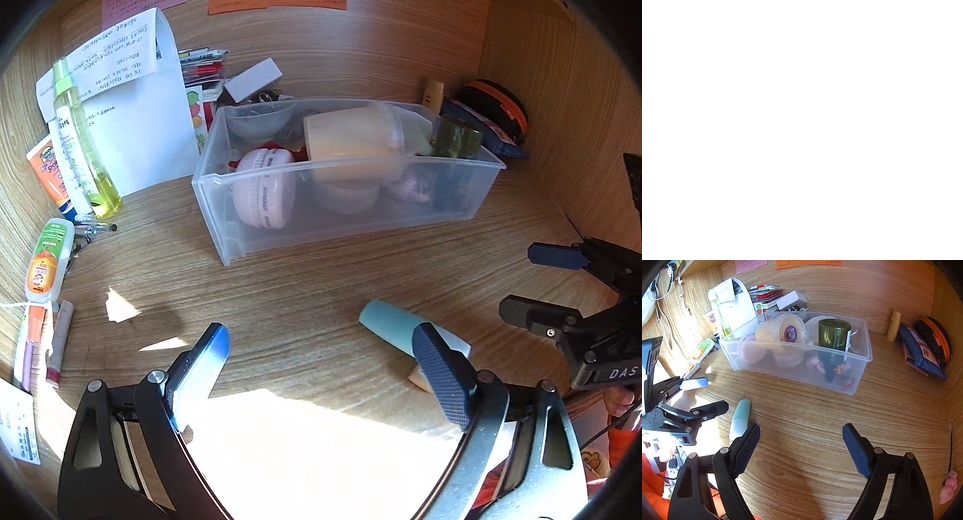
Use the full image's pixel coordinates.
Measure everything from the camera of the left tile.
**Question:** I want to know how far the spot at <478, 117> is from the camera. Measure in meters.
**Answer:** 0.309 m

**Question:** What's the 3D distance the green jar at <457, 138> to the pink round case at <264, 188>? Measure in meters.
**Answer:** 0.153 m

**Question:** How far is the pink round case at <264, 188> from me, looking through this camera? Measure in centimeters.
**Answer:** 14.0 cm

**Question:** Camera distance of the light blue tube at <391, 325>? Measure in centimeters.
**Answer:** 13.8 cm

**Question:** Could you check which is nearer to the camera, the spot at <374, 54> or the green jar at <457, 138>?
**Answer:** The green jar at <457, 138>

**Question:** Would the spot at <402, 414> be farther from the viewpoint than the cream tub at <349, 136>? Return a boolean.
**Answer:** False

